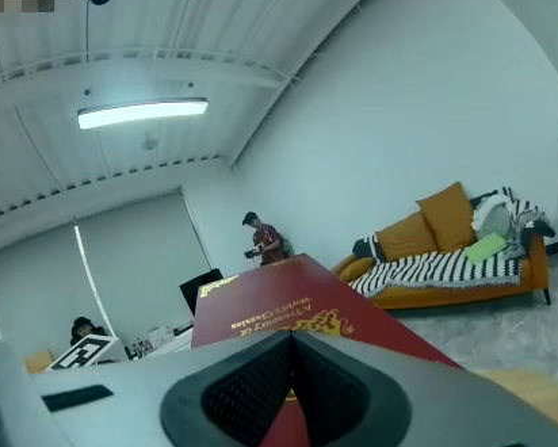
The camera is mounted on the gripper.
### how far away is the point at (157,126) from the camera in this shot
Report lengths in feet.
8.0

### What's the range from the camera to the point at (375,220)? Report lengths in feet.
6.6

### Which is the more distant of the point at (473,146) and the point at (133,73)?
point at (133,73)

